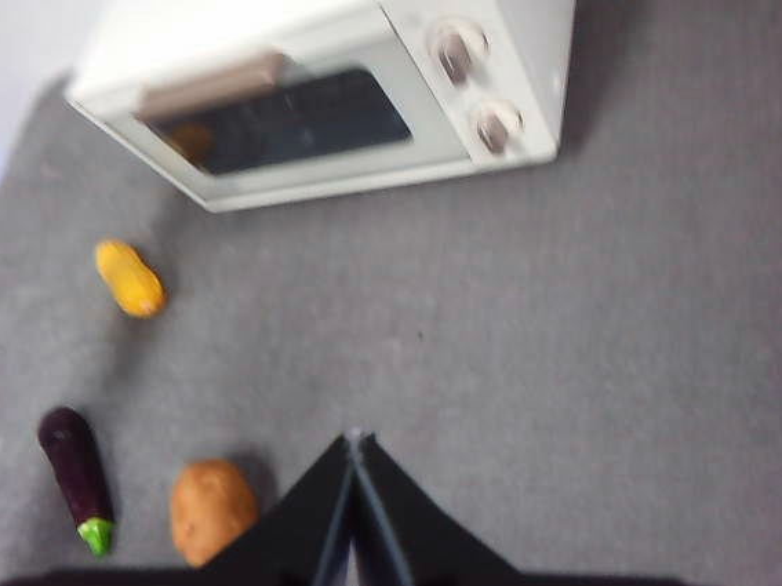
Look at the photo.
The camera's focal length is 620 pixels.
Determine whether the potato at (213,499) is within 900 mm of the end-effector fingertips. Yes
